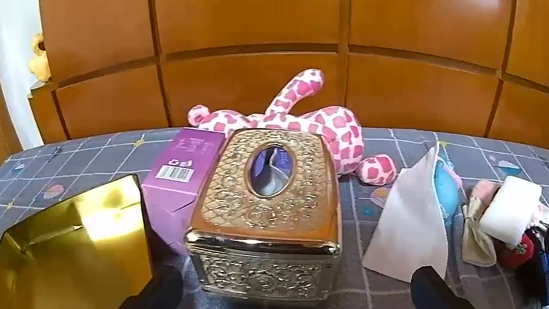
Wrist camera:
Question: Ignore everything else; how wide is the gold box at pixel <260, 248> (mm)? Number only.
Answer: 114

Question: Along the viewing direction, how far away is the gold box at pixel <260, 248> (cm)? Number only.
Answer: 18.4

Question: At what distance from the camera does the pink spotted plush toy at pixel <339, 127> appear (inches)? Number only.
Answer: 12.4

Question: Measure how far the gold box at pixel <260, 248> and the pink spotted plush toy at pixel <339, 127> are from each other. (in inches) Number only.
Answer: 7.4

